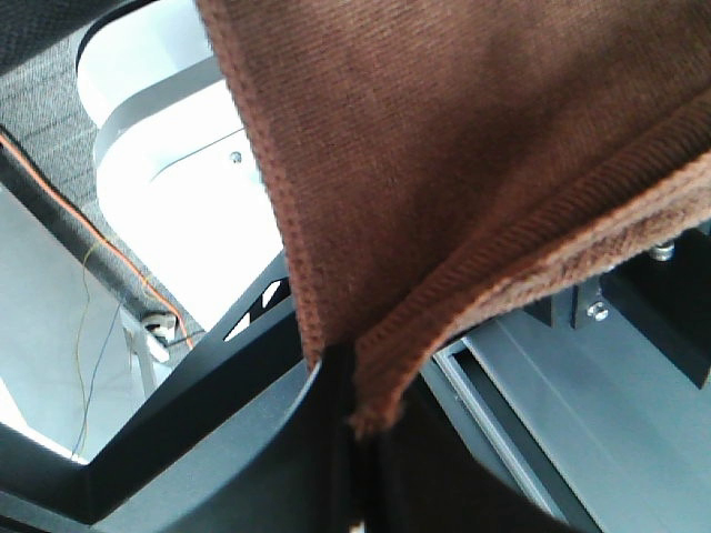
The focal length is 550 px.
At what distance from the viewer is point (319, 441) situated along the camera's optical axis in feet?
0.26

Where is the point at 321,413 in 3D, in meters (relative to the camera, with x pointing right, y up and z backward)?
(-0.005, -0.027, -0.088)

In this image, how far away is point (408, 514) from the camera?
61mm

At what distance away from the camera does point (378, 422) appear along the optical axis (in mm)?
85

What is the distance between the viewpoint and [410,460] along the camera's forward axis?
0.246 feet

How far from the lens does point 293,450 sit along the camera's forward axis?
0.254ft

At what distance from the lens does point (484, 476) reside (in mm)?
71

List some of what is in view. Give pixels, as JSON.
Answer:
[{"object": "towel", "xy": [467, 144]}]

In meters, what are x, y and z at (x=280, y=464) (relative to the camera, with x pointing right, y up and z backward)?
(-0.010, -0.030, -0.073)

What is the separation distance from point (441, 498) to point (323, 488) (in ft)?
0.05

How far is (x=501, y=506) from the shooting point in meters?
0.06

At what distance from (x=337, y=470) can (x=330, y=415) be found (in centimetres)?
1.5

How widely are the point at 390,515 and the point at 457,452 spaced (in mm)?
19

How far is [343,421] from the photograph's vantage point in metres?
0.09
